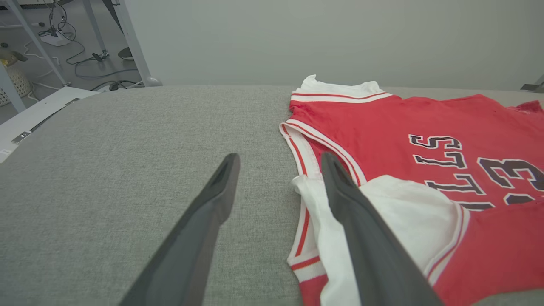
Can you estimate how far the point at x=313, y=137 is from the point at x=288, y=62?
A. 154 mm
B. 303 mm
B.
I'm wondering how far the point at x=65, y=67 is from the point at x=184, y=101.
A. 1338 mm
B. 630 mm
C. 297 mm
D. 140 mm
A.
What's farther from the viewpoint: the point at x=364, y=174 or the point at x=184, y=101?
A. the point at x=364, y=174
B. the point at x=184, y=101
B.
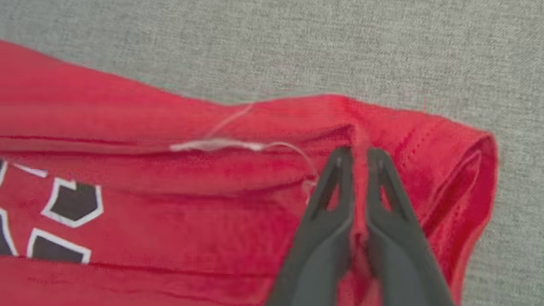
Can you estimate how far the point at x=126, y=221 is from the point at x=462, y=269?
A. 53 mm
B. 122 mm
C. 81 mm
B.
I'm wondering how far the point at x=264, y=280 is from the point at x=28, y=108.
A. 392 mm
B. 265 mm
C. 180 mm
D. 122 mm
D.
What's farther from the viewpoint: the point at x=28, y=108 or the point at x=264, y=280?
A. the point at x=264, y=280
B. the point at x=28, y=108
B.
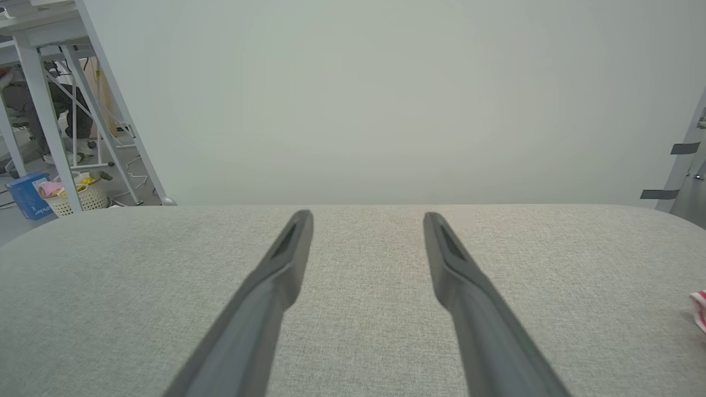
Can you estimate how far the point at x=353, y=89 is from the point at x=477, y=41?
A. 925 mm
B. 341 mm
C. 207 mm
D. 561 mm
C.
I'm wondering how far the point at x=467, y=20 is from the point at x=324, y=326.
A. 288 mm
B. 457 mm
B.
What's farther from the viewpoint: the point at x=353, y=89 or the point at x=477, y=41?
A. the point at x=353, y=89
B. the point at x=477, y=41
A.
